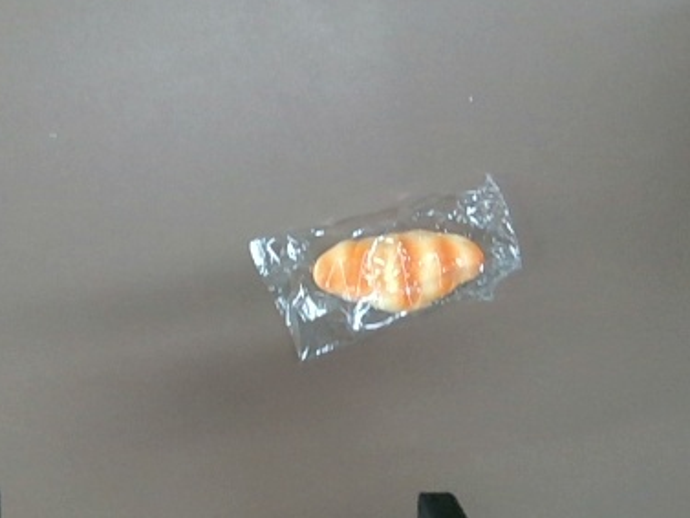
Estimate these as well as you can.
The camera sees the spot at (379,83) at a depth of 55.8 centimetres.
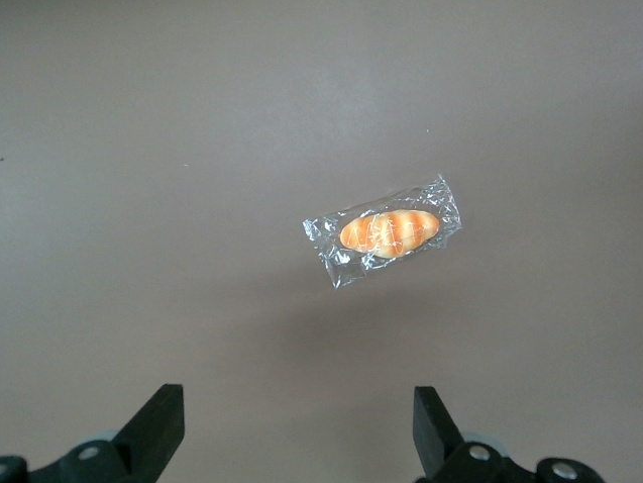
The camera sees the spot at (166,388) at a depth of 14.2 centimetres.
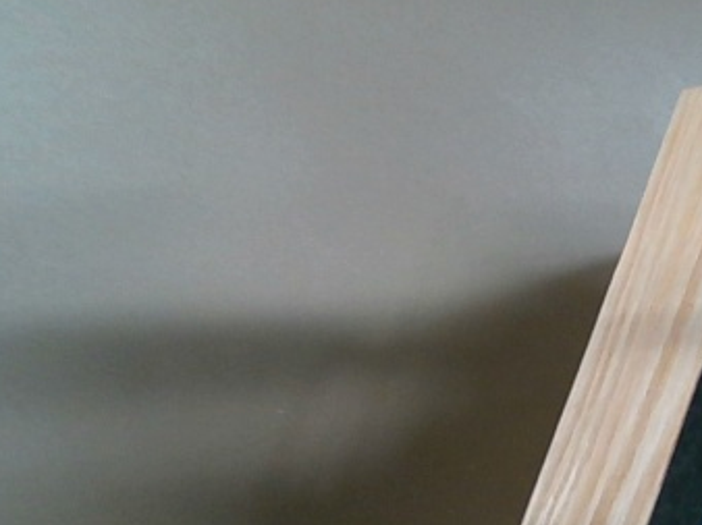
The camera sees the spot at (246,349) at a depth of 34.6 centimetres.
